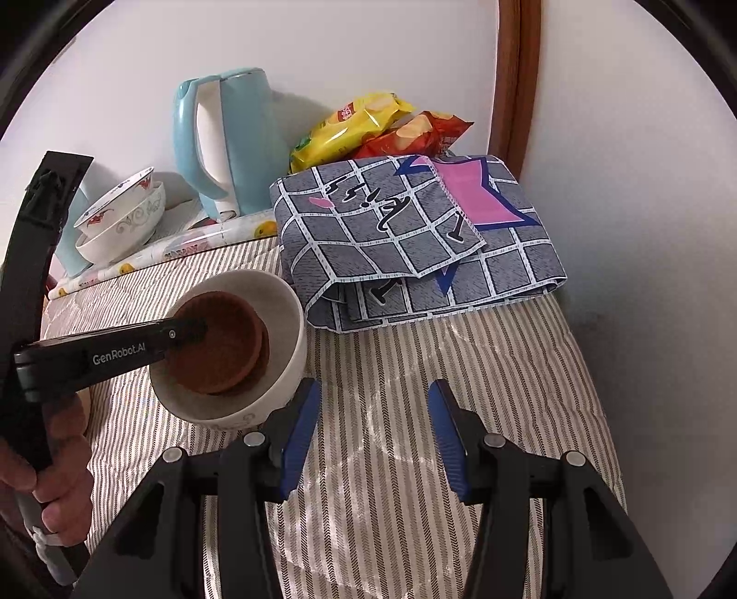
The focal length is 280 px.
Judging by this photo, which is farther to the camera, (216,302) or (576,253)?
(576,253)

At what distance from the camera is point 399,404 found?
198 millimetres

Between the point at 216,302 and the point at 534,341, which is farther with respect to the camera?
the point at 534,341

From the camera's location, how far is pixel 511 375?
207 mm

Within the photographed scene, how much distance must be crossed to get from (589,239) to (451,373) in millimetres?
291

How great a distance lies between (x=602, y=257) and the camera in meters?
0.279

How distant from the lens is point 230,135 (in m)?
0.253

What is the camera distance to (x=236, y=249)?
1.030ft

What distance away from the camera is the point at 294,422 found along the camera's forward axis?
0.282 feet

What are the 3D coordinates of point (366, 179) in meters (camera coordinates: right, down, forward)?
(-0.008, -0.135, 0.263)

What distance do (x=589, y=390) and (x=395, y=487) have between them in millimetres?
186

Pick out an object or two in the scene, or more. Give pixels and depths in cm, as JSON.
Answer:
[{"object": "white bowl", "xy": [285, 303], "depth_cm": 19.3}, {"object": "folded grey checked cloth", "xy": [415, 244], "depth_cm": 25.0}, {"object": "brown bowl", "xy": [225, 341], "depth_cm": 17.2}]

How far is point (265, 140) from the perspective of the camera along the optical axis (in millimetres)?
287

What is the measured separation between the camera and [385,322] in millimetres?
238

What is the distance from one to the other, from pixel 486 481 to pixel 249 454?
0.218ft

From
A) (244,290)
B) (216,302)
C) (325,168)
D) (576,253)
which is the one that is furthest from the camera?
(576,253)

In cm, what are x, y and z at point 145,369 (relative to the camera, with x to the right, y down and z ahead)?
(-23.5, 5.7, 21.7)

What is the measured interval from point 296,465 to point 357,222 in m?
0.220
